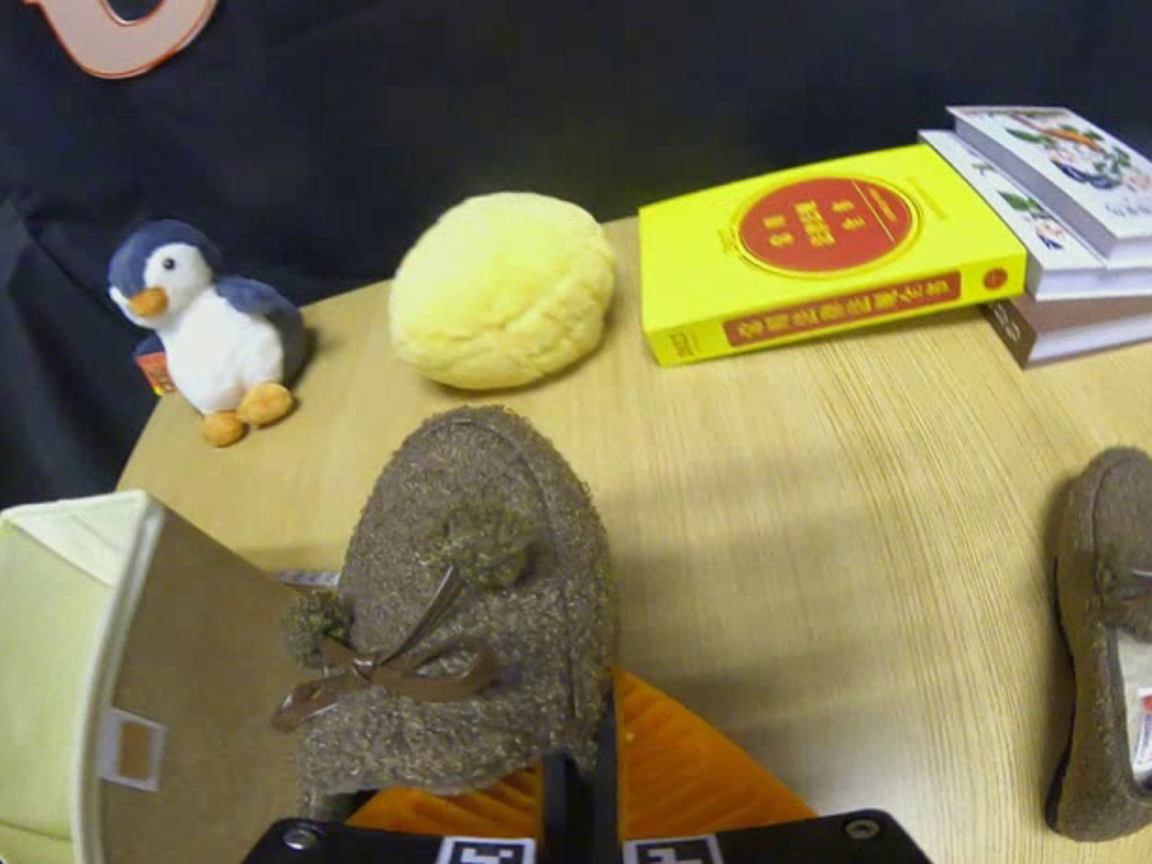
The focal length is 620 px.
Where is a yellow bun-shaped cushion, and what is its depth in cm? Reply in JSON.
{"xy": [501, 289], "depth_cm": 38.3}
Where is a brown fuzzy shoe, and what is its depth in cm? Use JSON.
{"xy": [463, 608], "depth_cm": 12.9}
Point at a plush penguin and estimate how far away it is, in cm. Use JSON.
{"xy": [210, 327], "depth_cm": 46.1}
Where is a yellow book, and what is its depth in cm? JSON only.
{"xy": [828, 252], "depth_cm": 38.5}
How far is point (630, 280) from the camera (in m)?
0.495
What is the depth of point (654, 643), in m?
0.305
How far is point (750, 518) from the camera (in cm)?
33.2
